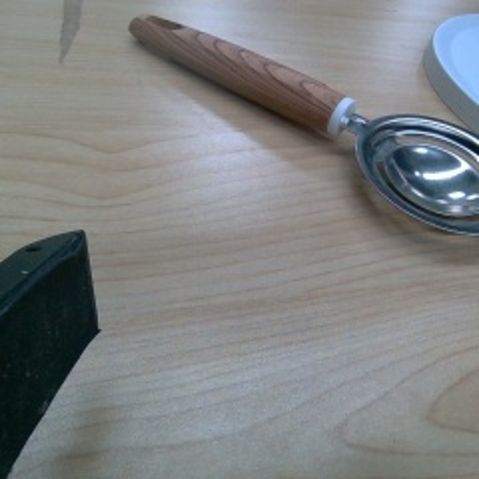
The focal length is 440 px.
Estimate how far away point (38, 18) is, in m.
0.221
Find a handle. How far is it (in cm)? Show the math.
Pixel: (256, 76)
Edges: (231, 88), (249, 50)
Size in the image = sqrt((249 - 231)^2 + (88 - 50)^2) = 42 px
Real size ≈ 1.9 cm
Depth = focal length * real size / size in the image = 440 * 1.9 / 42 = 19.9 cm
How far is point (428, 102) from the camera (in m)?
0.240
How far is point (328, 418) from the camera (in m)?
0.115
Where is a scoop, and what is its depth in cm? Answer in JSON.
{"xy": [442, 174], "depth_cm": 17.6}
